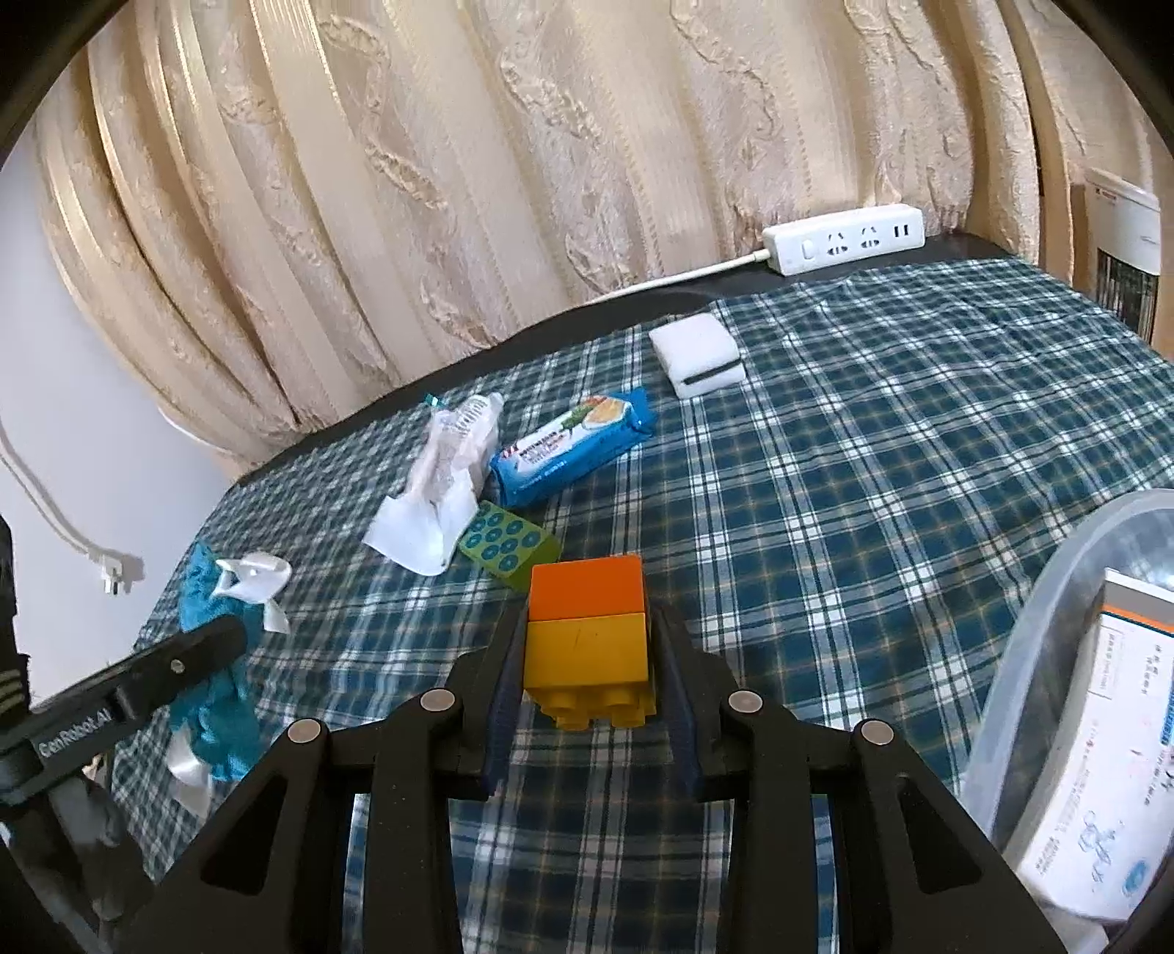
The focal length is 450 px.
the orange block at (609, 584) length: 1.1 inches
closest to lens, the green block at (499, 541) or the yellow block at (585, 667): the yellow block
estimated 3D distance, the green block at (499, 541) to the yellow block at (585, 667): 4.9 inches
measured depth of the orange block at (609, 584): 4.4 inches
